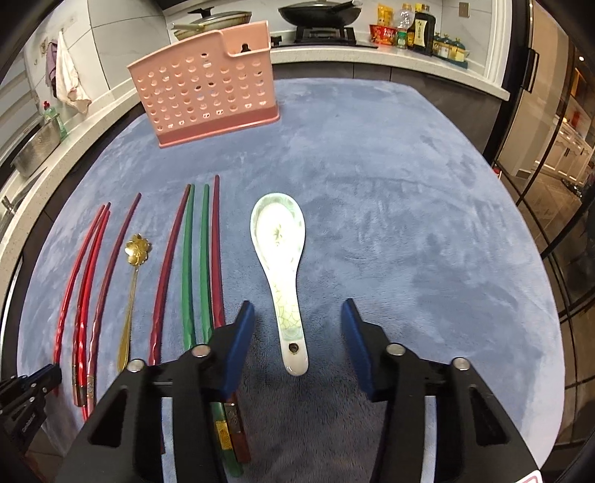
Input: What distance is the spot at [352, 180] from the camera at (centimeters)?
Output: 19.9
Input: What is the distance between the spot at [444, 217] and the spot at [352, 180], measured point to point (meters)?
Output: 0.090
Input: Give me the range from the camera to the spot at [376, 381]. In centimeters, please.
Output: 6.5
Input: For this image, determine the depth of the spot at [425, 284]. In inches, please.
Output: 5.5
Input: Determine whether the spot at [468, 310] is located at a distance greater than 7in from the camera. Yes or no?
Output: No
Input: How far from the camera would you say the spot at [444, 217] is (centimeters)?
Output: 16.9
